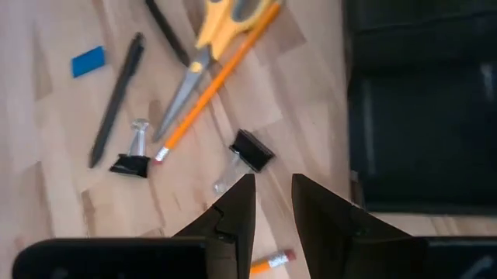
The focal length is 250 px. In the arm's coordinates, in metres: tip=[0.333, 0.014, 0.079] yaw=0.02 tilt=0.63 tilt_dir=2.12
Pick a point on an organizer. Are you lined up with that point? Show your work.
Organizer: at (420, 101)
Where the gripper would land if lowered vertically: (306, 183)
Error right in the image: about 0.079 m
Error up in the image: about 0.056 m
Image right, in the arm's axes = (cos(yaw), sin(yaw)) = (cos(0.02), sin(0.02)) = (1.000, 0.020)
Image up, in the arm's axes = (-sin(yaw), cos(yaw)) = (-0.020, 1.000)
Move = error right * image right + error up * image up = 0.079 * (1.000, 0.020) + 0.056 * (-0.020, 1.000) = (0.078, 0.058) m
Target = tip + move = (0.333, 0.014) + (0.078, 0.058) = (0.411, 0.072) m
Distance to move = sqrt(0.078^2 + 0.058^2) = 0.097 m
Lined up (within 0.02 m)? 0.097 >= 0.02, so no
